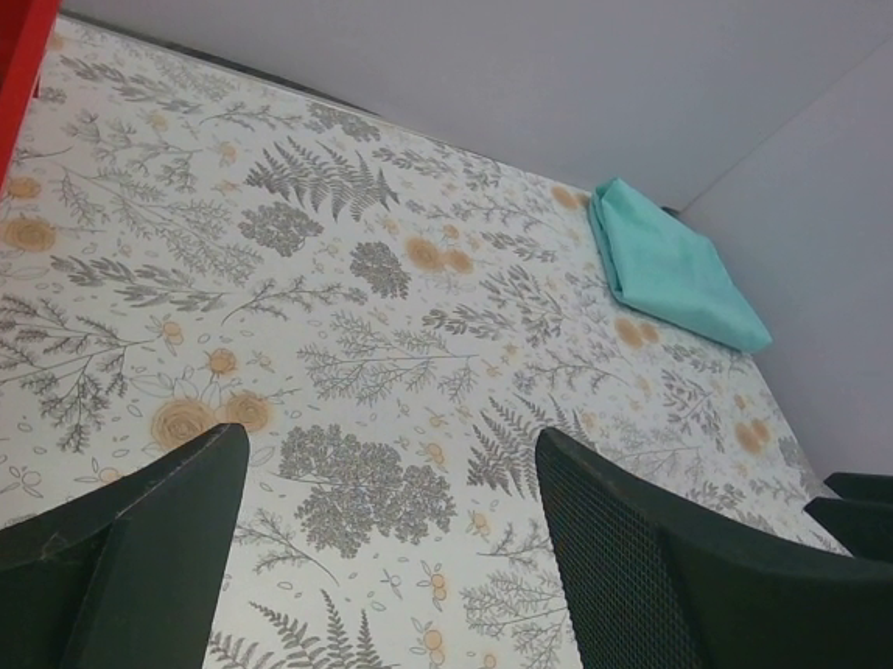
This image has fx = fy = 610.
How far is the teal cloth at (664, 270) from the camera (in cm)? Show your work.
Physical size ≈ 26.7 cm
Edge pixels: (590, 220), (769, 342)
Apparent size = √((769 − 590)² + (342 − 220)²) = 217 px
Distance = focal length × physical size ÷ apparent size = 610 × 26.7 ÷ 217 = 75.1 cm
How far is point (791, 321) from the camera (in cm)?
79.0
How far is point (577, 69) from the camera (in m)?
0.668
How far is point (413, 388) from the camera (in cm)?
47.3
